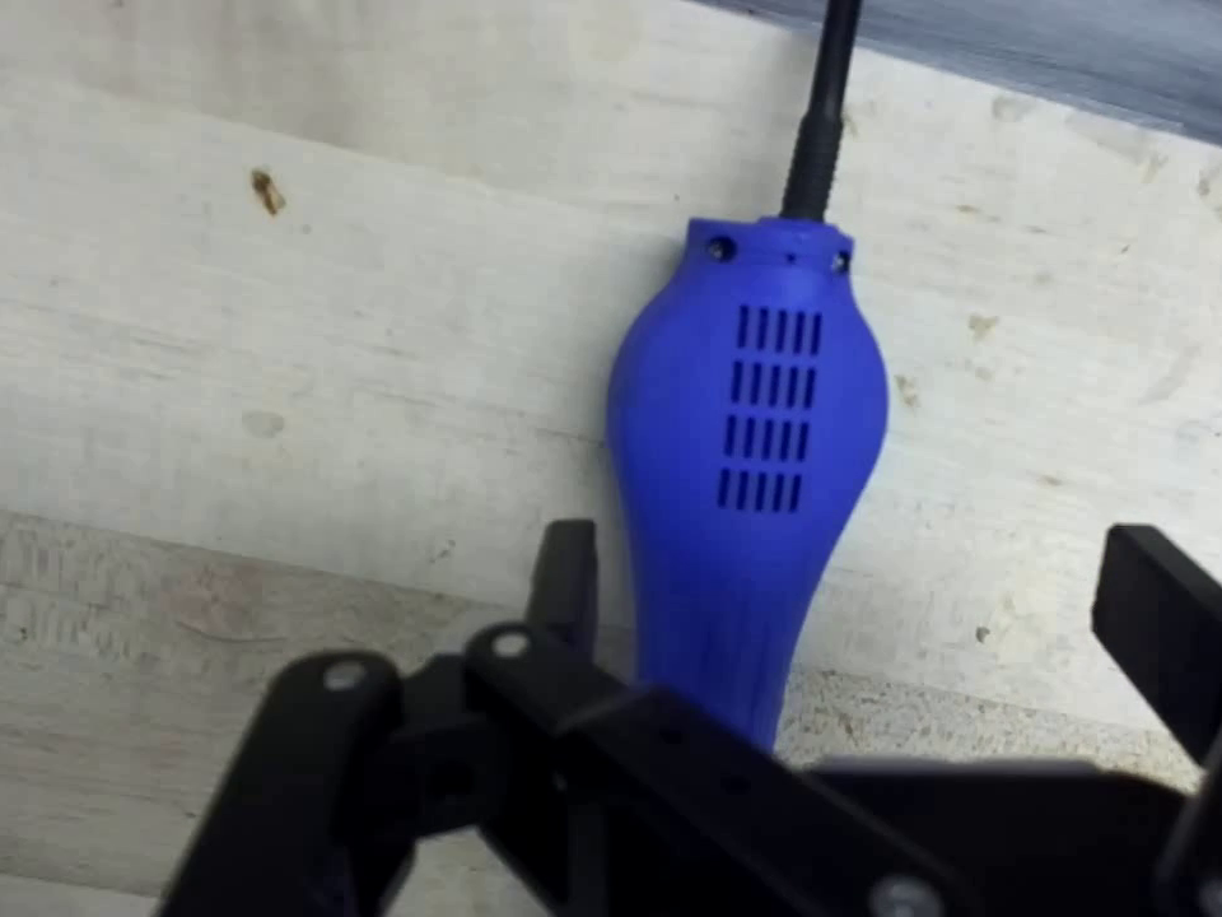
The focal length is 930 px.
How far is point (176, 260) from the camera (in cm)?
19.4
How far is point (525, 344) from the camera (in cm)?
20.2
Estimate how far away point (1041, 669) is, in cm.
22.9
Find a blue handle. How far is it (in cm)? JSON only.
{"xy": [746, 392], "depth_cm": 17.0}
